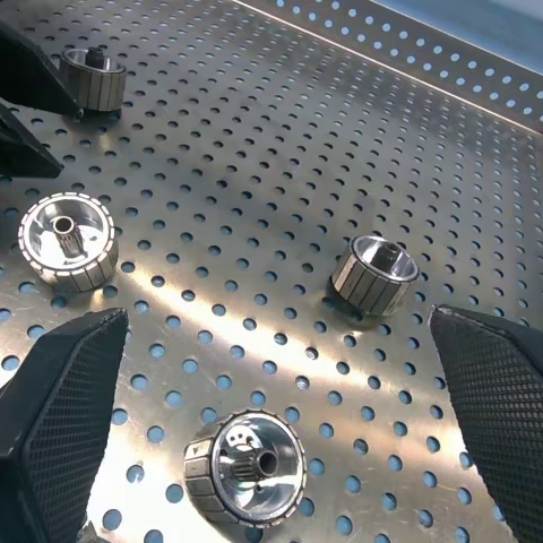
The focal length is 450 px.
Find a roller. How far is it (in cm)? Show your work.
Pixel: (248, 466)
Opposite edges: (184, 469), (306, 469)
Size in pixels = 306 - 184 = 122 px
Real size ≈ 4.0 cm
Depth = focal length · real size / size in pixels = 450 · 4.0 / 122 = 14.8 cm
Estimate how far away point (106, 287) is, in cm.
19.8
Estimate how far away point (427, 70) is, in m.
0.40
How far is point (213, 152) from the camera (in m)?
0.27
